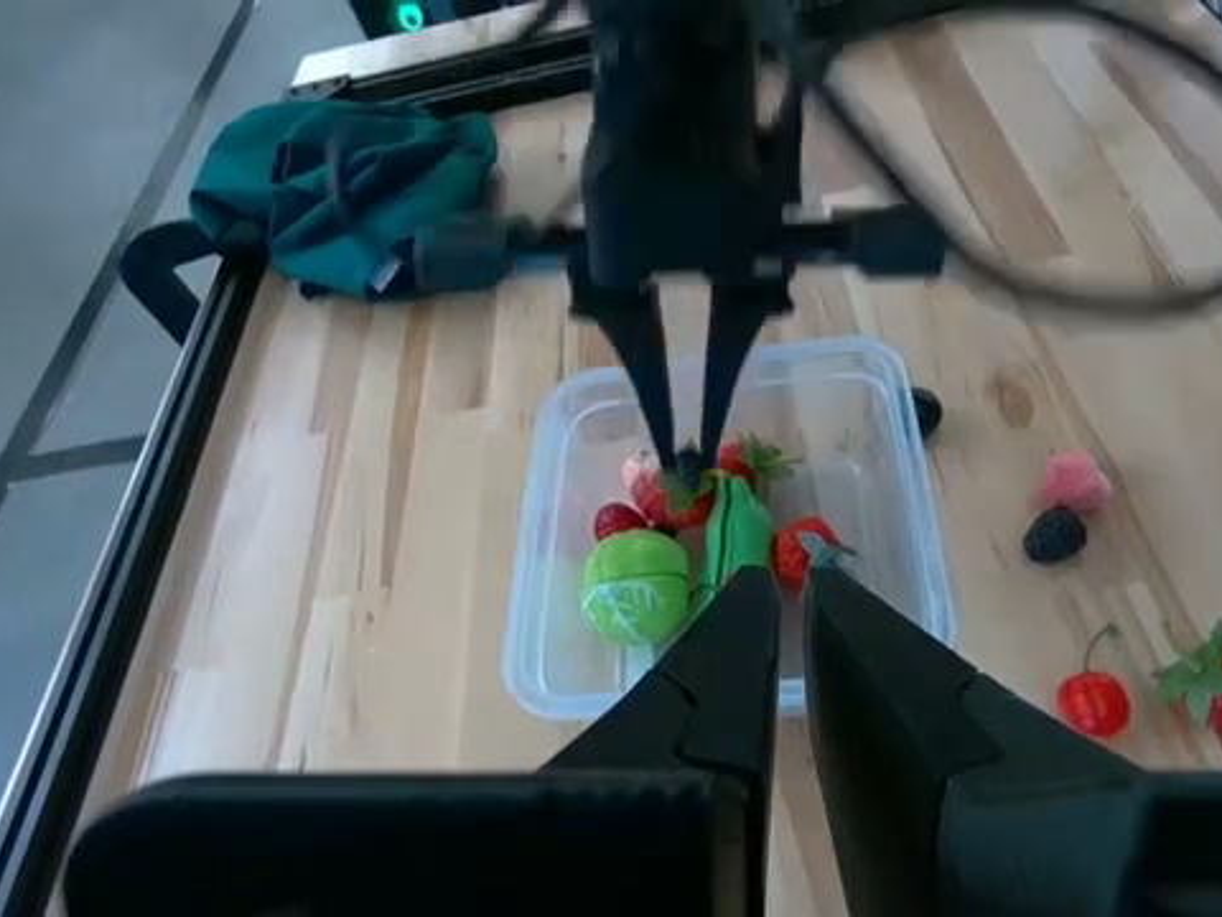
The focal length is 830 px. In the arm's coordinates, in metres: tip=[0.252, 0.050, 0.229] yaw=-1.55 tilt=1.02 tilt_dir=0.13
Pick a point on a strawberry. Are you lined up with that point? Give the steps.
Strawberry: pixel (1215, 678)
Spot straight below the gripper: below the picture
Offset right in the picture ≈ 0.138 m
Offset up in the picture ≈ 0.076 m
Picture right, in the arm's axes = (cos(yaw), sin(yaw)) = (cos(-1.55), sin(-1.55)) = (0.021, -1.000)
Picture up, in the arm's axes = (-sin(yaw), cos(yaw)) = (1.000, 0.021)
Move = offset right * picture right + offset up * picture up = 0.138 * (0.021, -1.000) + 0.076 * (1.000, 0.021) = (0.079, -0.136) m
Goal = tip + move = (0.252, 0.050) + (0.079, -0.136) = (0.331, -0.086) m
Distance to move = sqrt(0.079^2 + (-0.136)^2) = 0.157 m
Lined up (within 0.02 m)? 0.157 >= 0.02, so no
